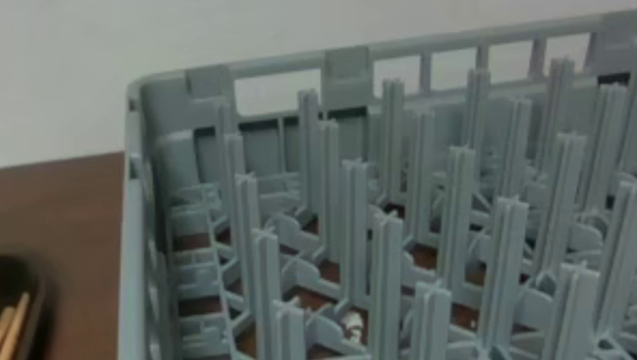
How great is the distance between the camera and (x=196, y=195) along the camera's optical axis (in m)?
0.488

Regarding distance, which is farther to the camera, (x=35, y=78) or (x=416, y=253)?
(x=35, y=78)

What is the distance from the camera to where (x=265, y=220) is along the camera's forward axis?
0.482m

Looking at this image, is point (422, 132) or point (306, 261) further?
point (422, 132)

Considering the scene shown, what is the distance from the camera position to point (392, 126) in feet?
1.612

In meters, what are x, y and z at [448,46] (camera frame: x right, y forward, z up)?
(0.081, 0.492, 0.086)

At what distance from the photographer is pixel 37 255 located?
0.446 metres

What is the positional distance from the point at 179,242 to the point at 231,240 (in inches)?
1.35

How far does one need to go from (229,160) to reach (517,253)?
21.4 cm

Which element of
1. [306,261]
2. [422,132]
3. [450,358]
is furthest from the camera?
[422,132]

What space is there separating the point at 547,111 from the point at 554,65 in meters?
0.028

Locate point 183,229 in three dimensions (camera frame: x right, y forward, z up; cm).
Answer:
(-9.0, 46.2, -3.3)

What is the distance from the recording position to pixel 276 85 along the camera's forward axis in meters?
0.507

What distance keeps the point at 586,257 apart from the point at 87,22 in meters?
0.390

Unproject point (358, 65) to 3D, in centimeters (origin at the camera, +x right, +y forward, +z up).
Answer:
(2.4, 48.9, 7.5)

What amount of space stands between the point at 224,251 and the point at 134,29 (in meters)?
0.224

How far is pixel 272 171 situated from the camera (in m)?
0.510

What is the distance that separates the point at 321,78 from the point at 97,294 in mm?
208

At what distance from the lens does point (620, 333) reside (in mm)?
351

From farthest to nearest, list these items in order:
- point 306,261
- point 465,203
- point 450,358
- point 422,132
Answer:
point 422,132 → point 306,261 → point 465,203 → point 450,358

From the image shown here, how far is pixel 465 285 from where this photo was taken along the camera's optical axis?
0.394 m

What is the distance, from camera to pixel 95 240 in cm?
46.3

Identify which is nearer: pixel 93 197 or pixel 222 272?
pixel 222 272
